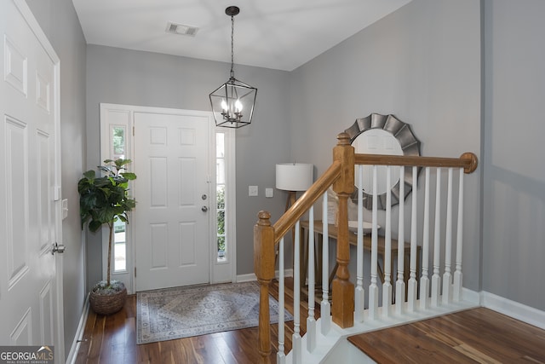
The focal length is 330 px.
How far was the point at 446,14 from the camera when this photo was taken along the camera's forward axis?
238 cm

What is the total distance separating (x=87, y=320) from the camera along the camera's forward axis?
311 centimetres

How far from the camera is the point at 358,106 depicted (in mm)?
3275

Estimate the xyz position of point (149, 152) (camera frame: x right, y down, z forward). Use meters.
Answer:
(-1.41, -0.34, 3.83)

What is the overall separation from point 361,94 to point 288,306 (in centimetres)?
224

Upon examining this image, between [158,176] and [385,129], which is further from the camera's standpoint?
[158,176]

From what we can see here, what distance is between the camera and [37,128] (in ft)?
5.41

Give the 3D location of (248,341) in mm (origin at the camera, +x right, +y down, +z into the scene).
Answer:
(-198, 1297, 2721)

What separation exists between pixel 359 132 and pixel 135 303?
9.43 feet

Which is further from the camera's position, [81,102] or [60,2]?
[81,102]

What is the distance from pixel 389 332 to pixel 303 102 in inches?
119

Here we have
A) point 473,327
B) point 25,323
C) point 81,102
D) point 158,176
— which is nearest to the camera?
point 25,323

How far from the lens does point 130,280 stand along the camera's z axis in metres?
3.79

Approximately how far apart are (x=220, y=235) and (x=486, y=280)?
290 cm

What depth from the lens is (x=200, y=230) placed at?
4090 millimetres

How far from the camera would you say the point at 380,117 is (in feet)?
9.65

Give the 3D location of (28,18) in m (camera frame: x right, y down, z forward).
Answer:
(-1.07, -0.72, 1.47)

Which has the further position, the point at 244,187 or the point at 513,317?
the point at 244,187

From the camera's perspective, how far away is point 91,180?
2992 millimetres

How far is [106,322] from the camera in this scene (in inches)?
121

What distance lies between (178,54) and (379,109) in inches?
94.0

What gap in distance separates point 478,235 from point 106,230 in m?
3.49

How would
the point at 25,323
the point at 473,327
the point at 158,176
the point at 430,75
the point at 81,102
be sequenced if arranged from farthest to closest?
the point at 158,176 → the point at 81,102 → the point at 430,75 → the point at 473,327 → the point at 25,323
